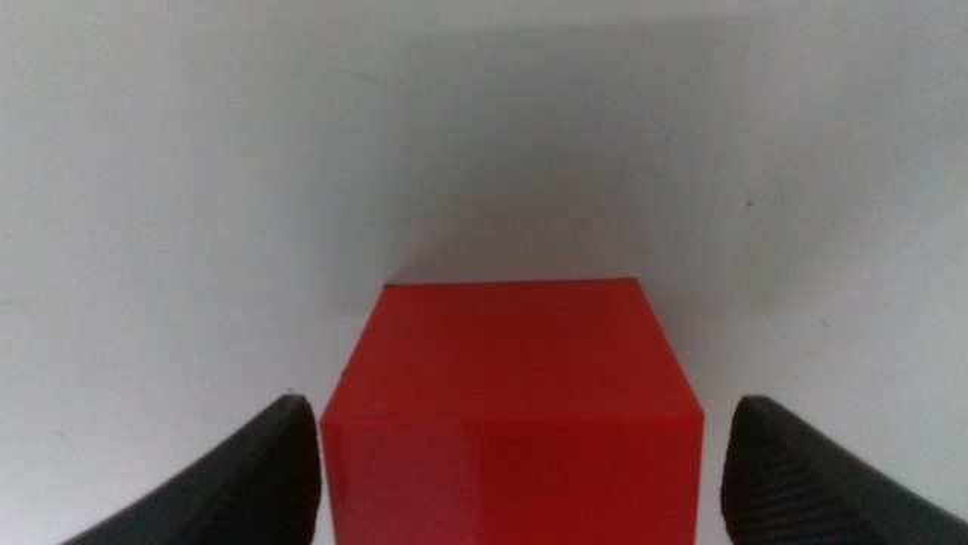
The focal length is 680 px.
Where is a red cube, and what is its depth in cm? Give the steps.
Pixel: (511, 423)
Edges: (324, 411), (701, 411)
Apparent size = 701 - 324 = 377 px
True size: about 5.4 cm
Depth = focal length * true size / apparent size = 680 * 5.4 / 377 = 9.7 cm
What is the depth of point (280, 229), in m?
0.14
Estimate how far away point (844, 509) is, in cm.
8.3
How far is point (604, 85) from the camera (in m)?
0.13
